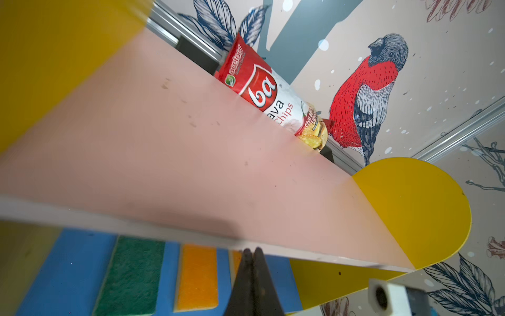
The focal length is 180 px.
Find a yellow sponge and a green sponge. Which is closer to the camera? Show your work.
Yellow sponge: at (197, 275), depth ≈ 30.9 cm
Green sponge: at (128, 292), depth ≈ 24.2 cm
Compare the depths: 24.2 < 30.9
Closer to the camera: green sponge
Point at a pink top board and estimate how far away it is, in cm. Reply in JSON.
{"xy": [153, 147], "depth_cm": 10.1}
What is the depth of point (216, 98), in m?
0.198
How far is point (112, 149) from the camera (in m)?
0.084
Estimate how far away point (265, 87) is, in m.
0.272
